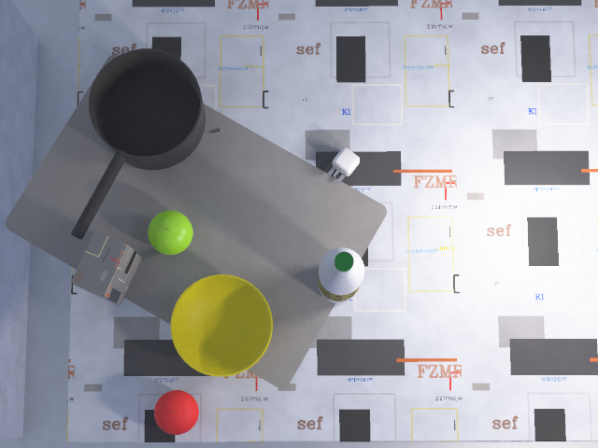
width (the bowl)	0.18 m
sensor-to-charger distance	2.02 m
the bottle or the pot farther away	the pot
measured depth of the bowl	2.01 m
